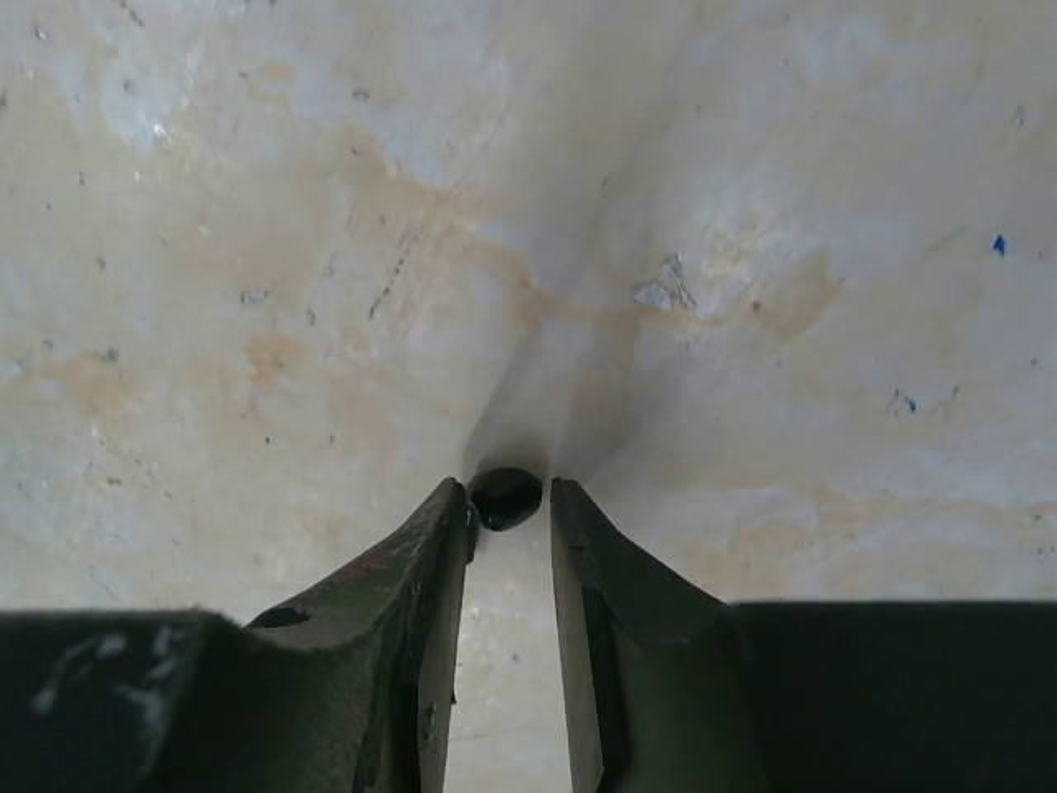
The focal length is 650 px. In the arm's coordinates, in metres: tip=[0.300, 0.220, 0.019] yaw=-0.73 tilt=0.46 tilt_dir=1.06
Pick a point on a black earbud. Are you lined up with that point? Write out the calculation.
Black earbud: at (506, 498)
Where the gripper would land: (513, 483)
Gap right in the image ≈ -0.001 m
Gap up in the image ≈ -0.003 m
Image right, in the arm's axes = (cos(yaw), sin(yaw)) = (cos(-0.73), sin(-0.73)) = (0.745, -0.667)
Image up, in the arm's axes = (-sin(yaw), cos(yaw)) = (0.667, 0.745)
Move = gap right × image right + gap up × image up = -0.001 × (0.745, -0.667) + (-0.003) × (0.667, 0.745) = (-0.003, -0.002) m
Goal = tip + move = (0.300, 0.220) + (-0.003, -0.002) = (0.297, 0.218) m
Distance to move = √((-0.003)² + (-0.002)²) = 0.004 m
Lined up (within 0.02 m)? 0.004 < 0.02, so yes
